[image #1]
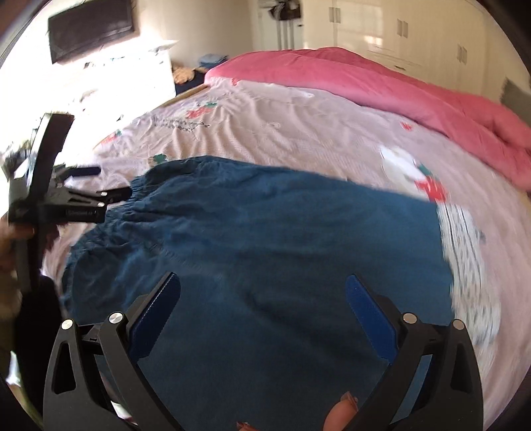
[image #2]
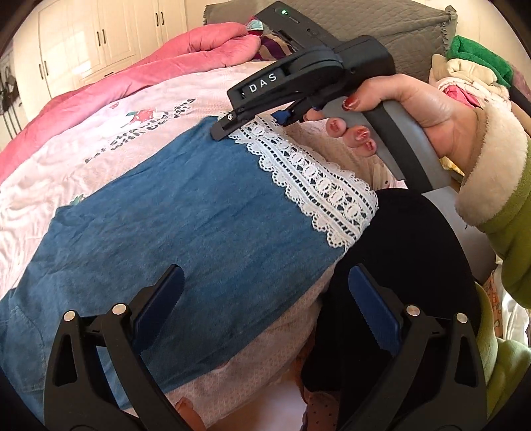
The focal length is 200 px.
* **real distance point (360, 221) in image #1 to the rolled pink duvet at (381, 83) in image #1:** 51.5 cm
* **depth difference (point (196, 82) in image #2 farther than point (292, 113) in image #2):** 27.2 cm
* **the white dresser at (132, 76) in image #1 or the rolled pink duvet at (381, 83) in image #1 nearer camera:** The rolled pink duvet
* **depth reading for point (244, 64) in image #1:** 67.8 cm
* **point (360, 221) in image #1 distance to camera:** 21.4 cm
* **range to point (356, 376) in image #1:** 10.5 cm
